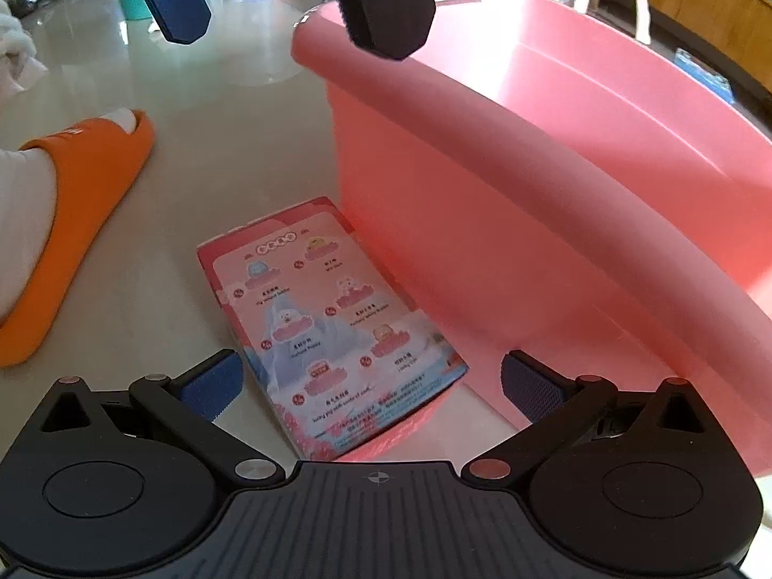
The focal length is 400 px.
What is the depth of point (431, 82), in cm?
10.8
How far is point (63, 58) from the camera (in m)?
0.47
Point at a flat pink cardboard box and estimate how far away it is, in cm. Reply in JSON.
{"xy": [335, 323], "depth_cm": 14.5}
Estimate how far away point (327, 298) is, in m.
0.15
